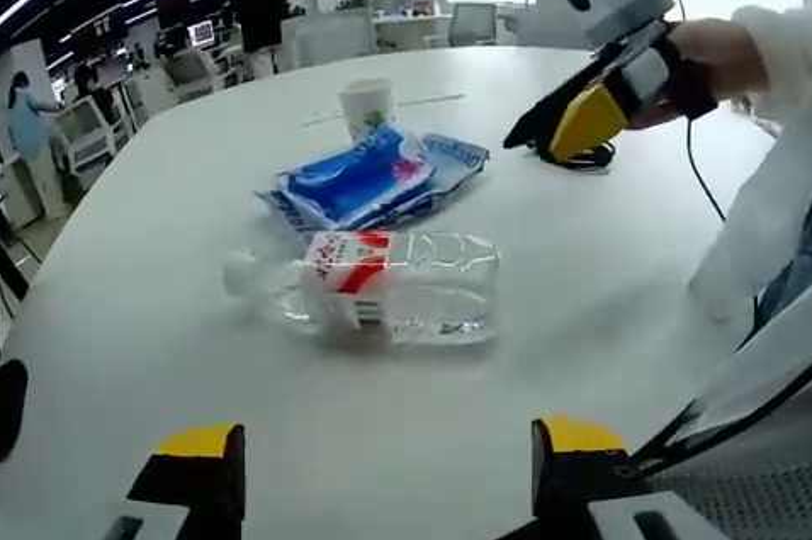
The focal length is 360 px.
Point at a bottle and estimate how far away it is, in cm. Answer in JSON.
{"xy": [401, 287], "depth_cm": 19.0}
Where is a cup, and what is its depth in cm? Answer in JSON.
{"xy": [364, 97], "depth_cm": 36.7}
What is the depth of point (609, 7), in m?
0.156
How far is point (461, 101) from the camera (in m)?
0.562
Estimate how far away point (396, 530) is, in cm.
13.4
